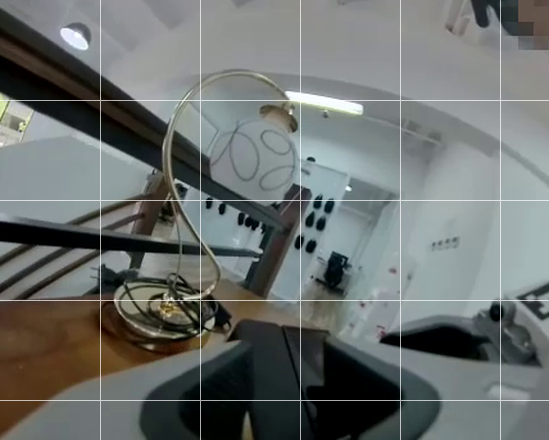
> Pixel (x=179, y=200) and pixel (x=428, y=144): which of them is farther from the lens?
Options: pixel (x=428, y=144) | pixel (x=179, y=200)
pixel (x=428, y=144)
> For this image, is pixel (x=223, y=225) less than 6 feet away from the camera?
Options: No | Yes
No
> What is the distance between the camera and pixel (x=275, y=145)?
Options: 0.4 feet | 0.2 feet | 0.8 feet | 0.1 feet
0.8 feet
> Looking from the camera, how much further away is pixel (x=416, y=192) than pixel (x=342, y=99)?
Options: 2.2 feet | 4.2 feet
4.2 feet
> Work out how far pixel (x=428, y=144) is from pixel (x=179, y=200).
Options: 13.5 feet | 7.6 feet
13.5 feet
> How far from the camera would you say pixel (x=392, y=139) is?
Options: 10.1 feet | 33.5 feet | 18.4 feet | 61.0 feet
10.1 feet
